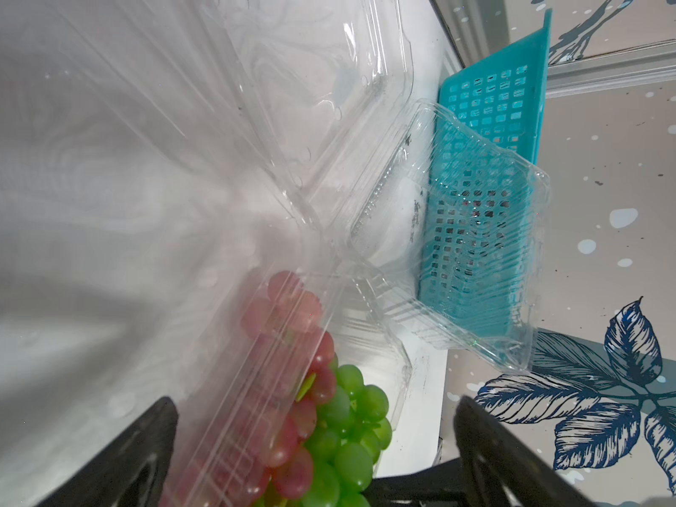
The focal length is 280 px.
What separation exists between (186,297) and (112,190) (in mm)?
47

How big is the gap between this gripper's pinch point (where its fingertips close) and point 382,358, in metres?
0.24

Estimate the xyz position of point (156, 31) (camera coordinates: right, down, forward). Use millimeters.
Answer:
(-64, -74, 94)

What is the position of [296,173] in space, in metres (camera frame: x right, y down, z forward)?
(-0.025, -0.044, 0.165)

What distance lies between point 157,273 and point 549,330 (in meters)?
0.67

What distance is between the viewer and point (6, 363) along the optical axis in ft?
0.24

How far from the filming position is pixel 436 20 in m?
0.34

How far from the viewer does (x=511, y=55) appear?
0.31 meters

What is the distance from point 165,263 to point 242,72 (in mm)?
87

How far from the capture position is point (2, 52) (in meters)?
0.07

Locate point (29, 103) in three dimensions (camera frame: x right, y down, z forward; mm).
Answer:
(-85, -39, 70)

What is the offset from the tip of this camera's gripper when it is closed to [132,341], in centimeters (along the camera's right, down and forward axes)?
(-6.9, -1.8, 0.5)

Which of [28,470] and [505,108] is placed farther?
[505,108]

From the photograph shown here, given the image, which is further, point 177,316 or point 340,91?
point 340,91

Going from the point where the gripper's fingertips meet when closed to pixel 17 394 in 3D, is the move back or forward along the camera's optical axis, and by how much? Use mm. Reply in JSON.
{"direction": "back", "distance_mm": 20}

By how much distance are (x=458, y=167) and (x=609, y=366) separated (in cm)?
45.3

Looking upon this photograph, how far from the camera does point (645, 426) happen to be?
0.51m

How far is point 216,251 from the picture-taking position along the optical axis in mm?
126

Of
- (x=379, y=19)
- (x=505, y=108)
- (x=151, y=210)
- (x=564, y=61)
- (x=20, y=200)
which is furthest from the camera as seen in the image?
(x=564, y=61)

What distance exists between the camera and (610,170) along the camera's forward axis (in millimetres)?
515

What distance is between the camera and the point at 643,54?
475mm

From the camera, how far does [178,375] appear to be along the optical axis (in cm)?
11.8

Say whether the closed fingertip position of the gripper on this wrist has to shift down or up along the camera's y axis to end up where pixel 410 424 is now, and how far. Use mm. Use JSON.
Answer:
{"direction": "down", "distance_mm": 191}

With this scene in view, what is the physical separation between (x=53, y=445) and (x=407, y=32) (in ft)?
1.16

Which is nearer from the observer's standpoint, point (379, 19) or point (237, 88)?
point (237, 88)

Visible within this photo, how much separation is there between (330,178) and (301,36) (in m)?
0.08

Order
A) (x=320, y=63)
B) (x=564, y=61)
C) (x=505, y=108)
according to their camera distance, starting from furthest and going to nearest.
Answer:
(x=564, y=61) > (x=505, y=108) > (x=320, y=63)
